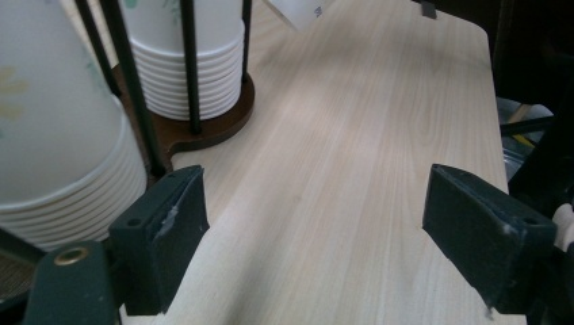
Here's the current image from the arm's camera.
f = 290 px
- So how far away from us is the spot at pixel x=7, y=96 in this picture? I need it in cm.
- about 8 centimetres
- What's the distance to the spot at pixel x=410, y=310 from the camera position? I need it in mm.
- about 163 millimetres
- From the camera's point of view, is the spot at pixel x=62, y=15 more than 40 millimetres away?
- yes
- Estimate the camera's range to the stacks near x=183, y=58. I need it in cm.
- about 16 centimetres
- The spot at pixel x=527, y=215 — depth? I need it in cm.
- about 6 centimetres
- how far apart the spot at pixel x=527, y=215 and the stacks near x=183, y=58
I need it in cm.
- about 16 centimetres
